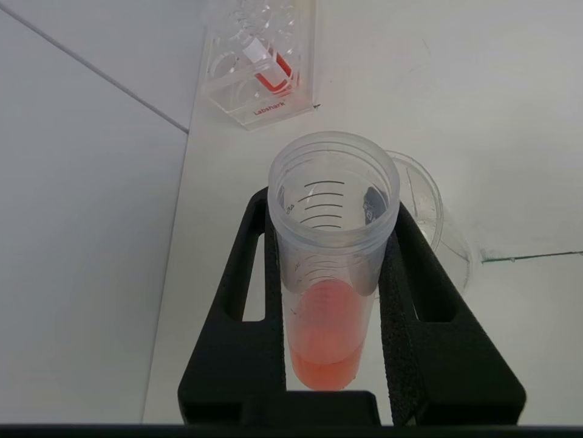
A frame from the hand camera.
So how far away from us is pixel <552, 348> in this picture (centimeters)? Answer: approximately 22.9cm
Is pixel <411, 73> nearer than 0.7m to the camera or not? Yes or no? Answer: yes
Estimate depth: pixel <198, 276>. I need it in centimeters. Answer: approximately 40.5cm
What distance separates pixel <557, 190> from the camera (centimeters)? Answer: approximately 25.3cm
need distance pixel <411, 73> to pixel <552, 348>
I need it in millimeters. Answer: approximately 235mm
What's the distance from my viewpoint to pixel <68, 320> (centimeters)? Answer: approximately 32.9cm
